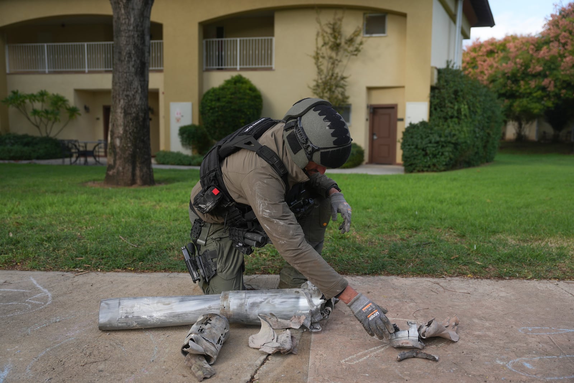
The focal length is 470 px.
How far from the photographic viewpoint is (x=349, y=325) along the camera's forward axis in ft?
9.80

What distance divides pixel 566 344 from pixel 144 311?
98.0 inches

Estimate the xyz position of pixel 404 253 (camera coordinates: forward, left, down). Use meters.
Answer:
(4.39, -1.11, 0.58)

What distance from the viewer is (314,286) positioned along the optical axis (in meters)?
2.97

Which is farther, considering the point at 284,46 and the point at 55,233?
the point at 284,46

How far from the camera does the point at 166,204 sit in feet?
21.8

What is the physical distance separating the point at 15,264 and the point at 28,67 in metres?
17.9

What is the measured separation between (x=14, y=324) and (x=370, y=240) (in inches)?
126

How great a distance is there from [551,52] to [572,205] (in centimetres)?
1860

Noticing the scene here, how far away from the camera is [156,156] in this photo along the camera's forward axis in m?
15.8

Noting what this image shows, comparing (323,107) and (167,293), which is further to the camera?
(167,293)

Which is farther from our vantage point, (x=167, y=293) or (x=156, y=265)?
(x=156, y=265)

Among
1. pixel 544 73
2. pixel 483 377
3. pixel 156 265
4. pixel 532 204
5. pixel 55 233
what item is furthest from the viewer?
pixel 544 73

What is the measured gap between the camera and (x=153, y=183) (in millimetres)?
8875

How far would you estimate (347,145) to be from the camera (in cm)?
257

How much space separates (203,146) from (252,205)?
14639 mm

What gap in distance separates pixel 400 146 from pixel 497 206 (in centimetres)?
729

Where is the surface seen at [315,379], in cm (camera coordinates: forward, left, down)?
(236, -14, 95)

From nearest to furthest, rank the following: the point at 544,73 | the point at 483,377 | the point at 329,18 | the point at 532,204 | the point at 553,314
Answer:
the point at 483,377
the point at 553,314
the point at 532,204
the point at 329,18
the point at 544,73

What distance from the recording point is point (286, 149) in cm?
269

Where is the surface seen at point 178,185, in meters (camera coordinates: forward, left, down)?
(8.84, 2.06, -0.12)

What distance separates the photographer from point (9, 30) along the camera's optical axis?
19938 millimetres

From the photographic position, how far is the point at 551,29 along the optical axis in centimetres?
2264
